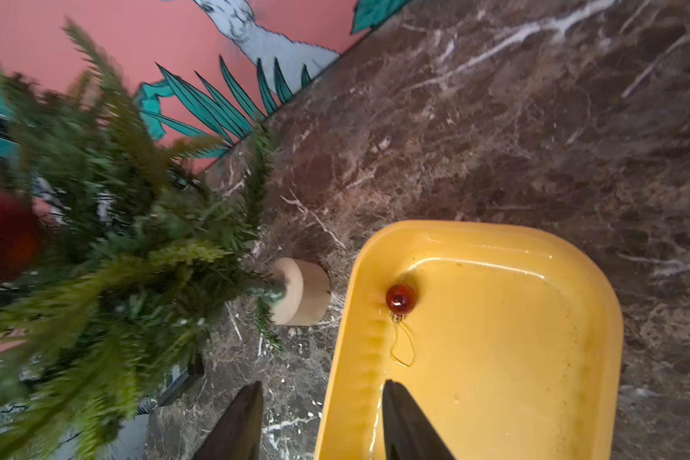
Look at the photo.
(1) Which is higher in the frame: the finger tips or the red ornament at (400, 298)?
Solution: the red ornament at (400, 298)
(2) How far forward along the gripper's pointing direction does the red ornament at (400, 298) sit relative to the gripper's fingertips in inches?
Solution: about 5.7 in
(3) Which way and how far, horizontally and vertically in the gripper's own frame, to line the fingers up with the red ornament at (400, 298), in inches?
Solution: right by 2.9 in, down by 2.8 in
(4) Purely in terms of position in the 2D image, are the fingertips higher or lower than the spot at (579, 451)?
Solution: higher
